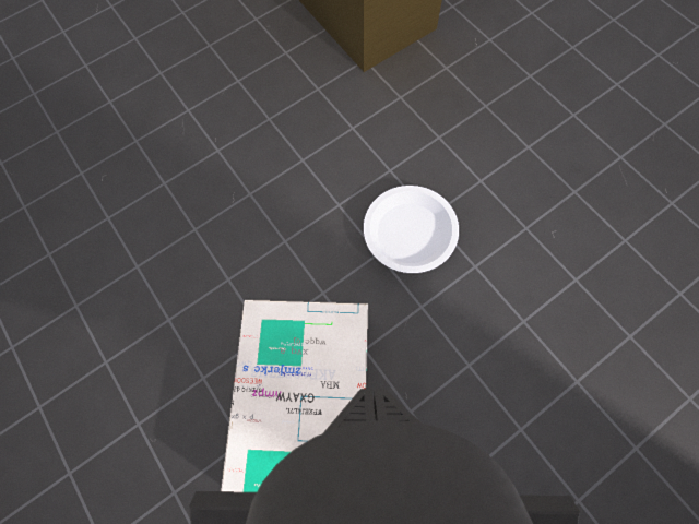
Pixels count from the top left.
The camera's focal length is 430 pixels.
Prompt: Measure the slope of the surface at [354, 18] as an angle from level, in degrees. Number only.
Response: 90

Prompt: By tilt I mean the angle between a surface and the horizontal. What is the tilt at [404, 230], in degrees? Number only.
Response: 0

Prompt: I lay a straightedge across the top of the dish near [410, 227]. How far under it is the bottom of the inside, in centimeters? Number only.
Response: 0.8

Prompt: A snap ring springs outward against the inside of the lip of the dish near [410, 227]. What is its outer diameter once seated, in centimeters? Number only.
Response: 5.0

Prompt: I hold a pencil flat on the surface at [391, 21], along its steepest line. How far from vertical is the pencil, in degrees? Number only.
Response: 0

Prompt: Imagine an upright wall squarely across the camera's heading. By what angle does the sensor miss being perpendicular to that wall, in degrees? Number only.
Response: 19

